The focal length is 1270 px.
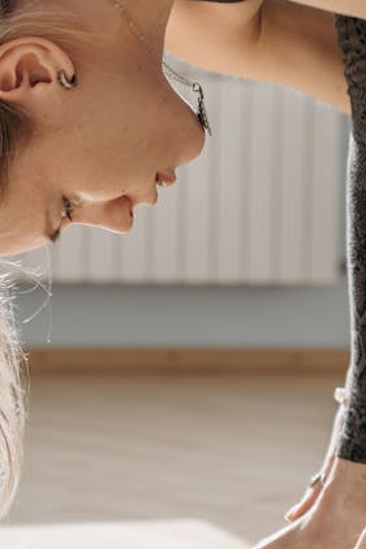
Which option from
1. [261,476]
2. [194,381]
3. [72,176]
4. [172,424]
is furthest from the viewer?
[194,381]

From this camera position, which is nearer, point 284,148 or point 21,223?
point 21,223

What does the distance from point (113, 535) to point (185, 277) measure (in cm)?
183

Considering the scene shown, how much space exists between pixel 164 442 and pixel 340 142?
54.9 inches

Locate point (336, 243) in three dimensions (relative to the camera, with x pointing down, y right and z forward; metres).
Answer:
(-0.08, 0.41, 3.36)

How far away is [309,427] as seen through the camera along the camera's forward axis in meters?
2.49

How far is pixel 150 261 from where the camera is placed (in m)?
3.32

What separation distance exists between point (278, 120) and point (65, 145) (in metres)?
2.44

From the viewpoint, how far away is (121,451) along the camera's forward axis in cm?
220

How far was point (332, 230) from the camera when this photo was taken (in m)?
3.36

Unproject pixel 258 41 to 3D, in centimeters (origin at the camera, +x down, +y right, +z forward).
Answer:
(-22, 7, 119)

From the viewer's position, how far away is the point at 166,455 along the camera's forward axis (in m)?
2.14

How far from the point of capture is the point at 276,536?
1.06 m

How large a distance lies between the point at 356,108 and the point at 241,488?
0.91 meters

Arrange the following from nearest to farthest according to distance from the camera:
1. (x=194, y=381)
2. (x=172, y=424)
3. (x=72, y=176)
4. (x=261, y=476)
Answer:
(x=72, y=176), (x=261, y=476), (x=172, y=424), (x=194, y=381)

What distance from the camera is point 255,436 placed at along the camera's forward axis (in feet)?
7.71

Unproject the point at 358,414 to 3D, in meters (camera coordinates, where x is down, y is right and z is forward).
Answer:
(0.11, 0.14, 1.01)

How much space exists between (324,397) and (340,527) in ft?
6.36

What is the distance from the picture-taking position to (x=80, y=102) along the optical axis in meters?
0.95

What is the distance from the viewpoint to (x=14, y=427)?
1.04m

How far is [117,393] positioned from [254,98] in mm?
884

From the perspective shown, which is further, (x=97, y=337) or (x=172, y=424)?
(x=97, y=337)

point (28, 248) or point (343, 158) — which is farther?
point (343, 158)
